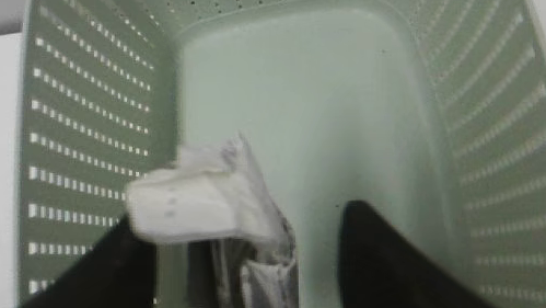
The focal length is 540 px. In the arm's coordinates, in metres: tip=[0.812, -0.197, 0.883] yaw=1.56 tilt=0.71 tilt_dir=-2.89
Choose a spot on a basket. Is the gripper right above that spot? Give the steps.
Basket: pixel (355, 29)
Spot straight below the gripper: (297, 259)
Offset right in the picture ≈ 0.028 m
Offset up in the picture ≈ 0.094 m
Picture right, in the arm's axes = (cos(yaw), sin(yaw)) = (cos(1.56), sin(1.56)) = (0.011, 1.000)
Picture up, in the arm's axes = (-sin(yaw), cos(yaw)) = (-1.000, 0.011)
Move = offset right · picture right + offset up · picture up = 0.028 · (0.011, 1.000) + 0.094 · (-1.000, 0.011) = (-0.094, 0.029) m
Target = tip + move = (0.812, -0.197) + (-0.094, 0.029) = (0.718, -0.168) m
Length of the move = √((-0.094)² + 0.029²) = 0.098 m
Lined up (within 0.02 m)? 0.098 ≥ 0.02, so no
